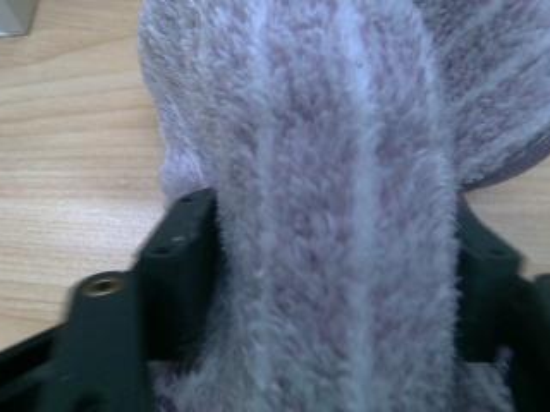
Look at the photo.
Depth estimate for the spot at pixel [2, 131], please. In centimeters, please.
13.6 centimeters
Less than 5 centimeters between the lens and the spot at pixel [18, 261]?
no
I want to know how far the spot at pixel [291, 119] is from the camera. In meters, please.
0.066 meters
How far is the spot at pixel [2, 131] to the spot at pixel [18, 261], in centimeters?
5.5 centimeters
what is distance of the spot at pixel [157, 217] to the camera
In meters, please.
0.118 meters
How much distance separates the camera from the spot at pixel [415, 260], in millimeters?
63 millimeters
